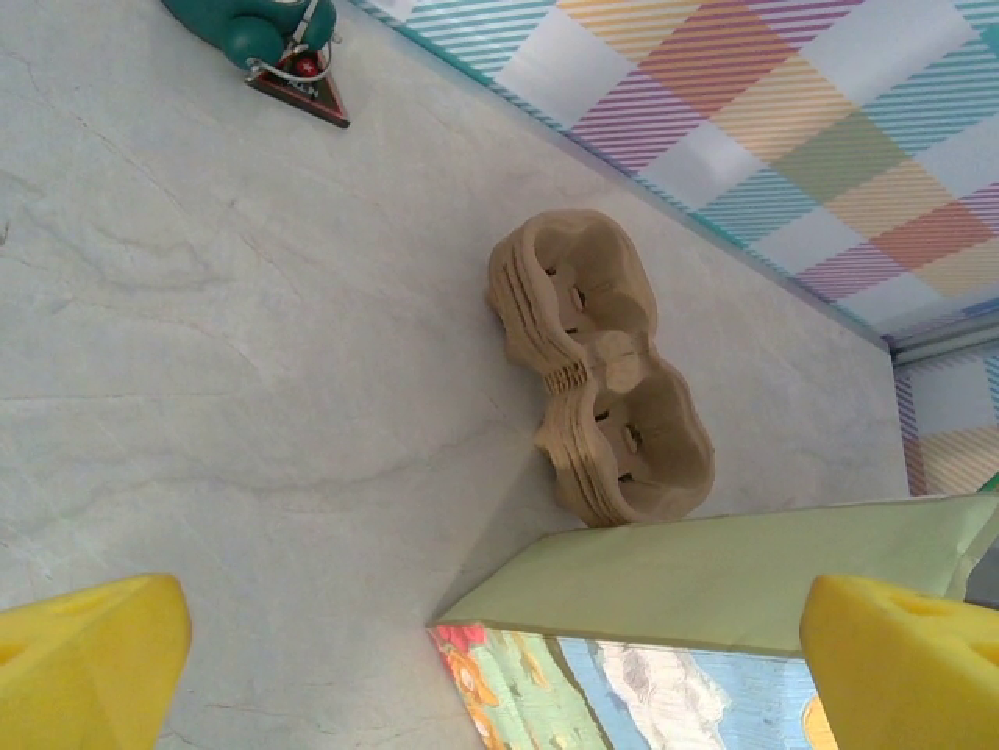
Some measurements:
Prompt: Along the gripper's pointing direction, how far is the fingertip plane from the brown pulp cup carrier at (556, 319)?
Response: 11.3 in

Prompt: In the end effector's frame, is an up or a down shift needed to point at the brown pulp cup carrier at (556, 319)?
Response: down

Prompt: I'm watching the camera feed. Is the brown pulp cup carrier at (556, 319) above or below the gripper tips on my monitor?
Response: above

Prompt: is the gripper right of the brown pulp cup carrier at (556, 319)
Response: no

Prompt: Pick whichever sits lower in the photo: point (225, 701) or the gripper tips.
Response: point (225, 701)

